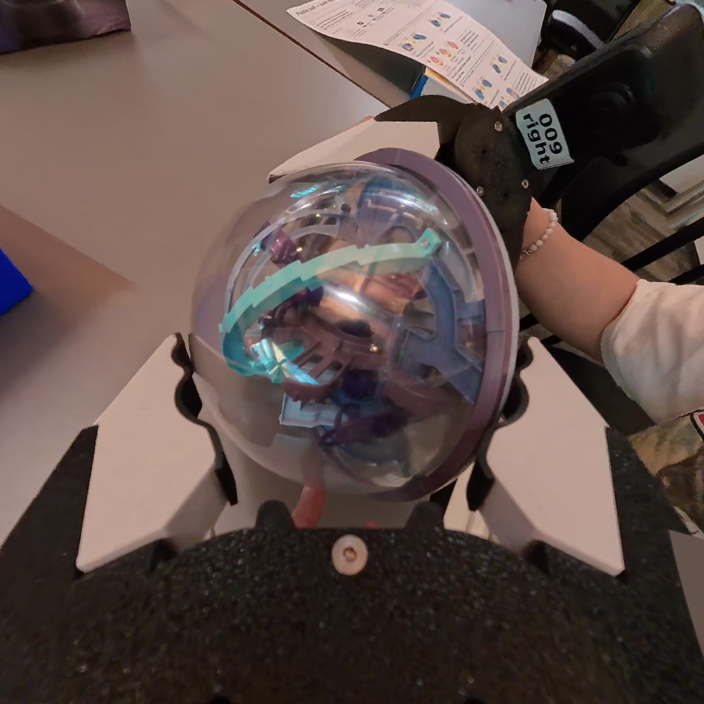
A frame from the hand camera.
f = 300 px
Query: how far away is the counter at pixel <133, 145> from the camera in this shot
1: 26.0 cm 2: 41.6 cm 3: 16.2 cm
Result: 1
Query: Straight-line distance, the counter at pixel <133, 145> to the spot at pixel <495, 515>?
1: 87.7 cm 2: 36.8 cm 3: 135.3 cm 4: 56.8 cm
Result: 2
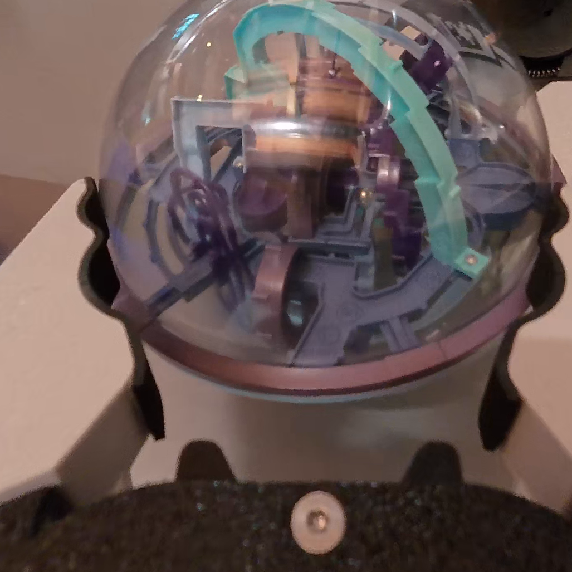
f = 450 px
Query: how far away is the maze ball at pixel <322, 160> from the camera in this shot
1: 11.0 cm 2: 6.5 cm
Result: 1
Query: Straight-line distance, the spot at pixel <154, 39> to the maze ball at pixel <322, 160>?
1: 9.8 cm 2: 14.4 cm 3: 6.6 cm
Result: 3
